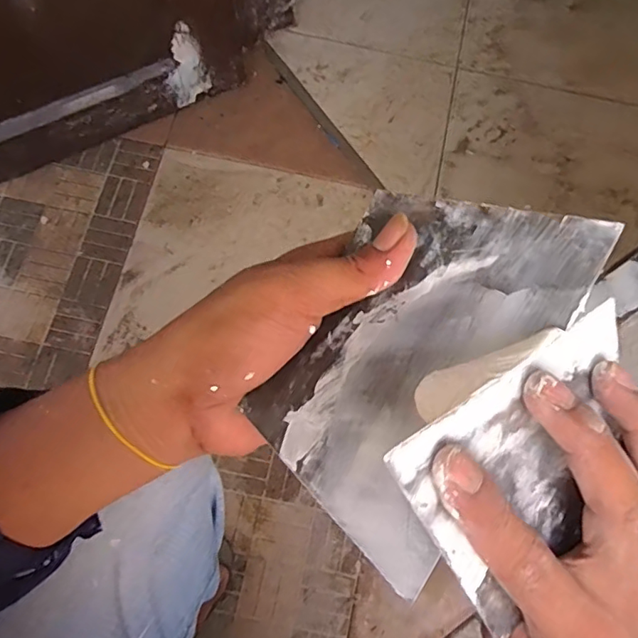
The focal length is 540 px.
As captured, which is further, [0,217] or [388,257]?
[0,217]

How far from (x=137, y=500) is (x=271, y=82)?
28.19 inches

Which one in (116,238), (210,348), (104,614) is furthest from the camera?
(116,238)

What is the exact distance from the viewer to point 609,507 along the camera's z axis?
171 millimetres

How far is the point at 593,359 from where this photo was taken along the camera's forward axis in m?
0.200

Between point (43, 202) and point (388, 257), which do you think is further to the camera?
point (43, 202)

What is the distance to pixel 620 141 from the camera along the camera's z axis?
0.814 metres

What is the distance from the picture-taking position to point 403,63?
2.776 feet

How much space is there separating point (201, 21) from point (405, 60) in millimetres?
320

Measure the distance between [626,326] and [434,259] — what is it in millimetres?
276

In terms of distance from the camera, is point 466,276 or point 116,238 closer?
point 466,276

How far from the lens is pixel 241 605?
636 mm

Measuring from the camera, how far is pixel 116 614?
325 millimetres

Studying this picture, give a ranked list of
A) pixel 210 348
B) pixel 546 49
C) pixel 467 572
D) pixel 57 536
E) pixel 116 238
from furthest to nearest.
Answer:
1. pixel 546 49
2. pixel 116 238
3. pixel 57 536
4. pixel 210 348
5. pixel 467 572

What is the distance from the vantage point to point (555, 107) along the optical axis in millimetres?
832

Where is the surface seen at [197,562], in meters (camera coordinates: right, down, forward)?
(-0.080, 0.160, 0.355)

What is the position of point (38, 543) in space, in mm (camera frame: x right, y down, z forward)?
(-142, 114, 276)

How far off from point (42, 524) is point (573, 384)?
0.834ft

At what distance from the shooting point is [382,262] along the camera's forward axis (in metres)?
0.216

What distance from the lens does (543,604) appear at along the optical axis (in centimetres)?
17.3

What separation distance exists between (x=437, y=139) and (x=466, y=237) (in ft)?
2.086

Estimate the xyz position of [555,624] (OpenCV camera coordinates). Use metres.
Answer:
(0.078, 0.101, 0.176)

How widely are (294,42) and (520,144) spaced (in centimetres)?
38.3
